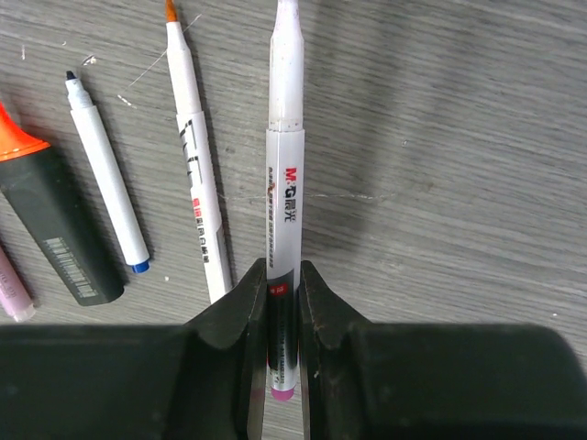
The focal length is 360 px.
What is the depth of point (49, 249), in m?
0.154
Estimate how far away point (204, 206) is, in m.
0.142
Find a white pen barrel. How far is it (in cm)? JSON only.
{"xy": [86, 118], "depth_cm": 13.4}
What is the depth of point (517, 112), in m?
0.124
